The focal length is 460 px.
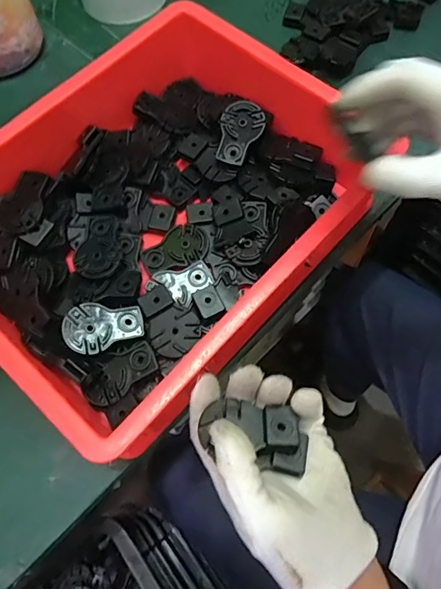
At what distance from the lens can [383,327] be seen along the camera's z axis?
0.600m

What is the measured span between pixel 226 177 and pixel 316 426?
24.4 cm

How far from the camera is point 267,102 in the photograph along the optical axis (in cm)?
44.1

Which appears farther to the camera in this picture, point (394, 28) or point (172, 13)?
point (394, 28)

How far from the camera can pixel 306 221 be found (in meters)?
0.401

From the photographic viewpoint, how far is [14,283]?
0.389m

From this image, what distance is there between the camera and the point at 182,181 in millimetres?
445

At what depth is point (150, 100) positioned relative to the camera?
458 mm

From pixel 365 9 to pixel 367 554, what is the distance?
1.783 ft

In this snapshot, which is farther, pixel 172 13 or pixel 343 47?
pixel 343 47

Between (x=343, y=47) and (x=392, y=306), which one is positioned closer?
(x=343, y=47)

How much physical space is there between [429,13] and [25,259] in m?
0.527

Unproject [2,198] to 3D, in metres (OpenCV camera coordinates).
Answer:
(-0.192, -0.084, 0.404)

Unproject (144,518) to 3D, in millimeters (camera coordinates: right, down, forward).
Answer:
(-106, 312, 638)

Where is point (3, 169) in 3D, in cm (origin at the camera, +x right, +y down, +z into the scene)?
(-19.2, -11.0, 40.6)

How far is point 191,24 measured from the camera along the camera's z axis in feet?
1.438

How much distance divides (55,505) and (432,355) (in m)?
0.445

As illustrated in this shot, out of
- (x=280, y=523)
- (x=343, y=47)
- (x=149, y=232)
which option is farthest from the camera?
(x=343, y=47)

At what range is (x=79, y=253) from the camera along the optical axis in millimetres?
404

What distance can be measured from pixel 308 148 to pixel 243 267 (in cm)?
13.4

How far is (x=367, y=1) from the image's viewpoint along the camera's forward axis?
0.528m

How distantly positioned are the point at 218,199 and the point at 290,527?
0.284m

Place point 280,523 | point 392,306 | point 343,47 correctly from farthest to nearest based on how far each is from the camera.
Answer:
point 392,306 > point 343,47 > point 280,523
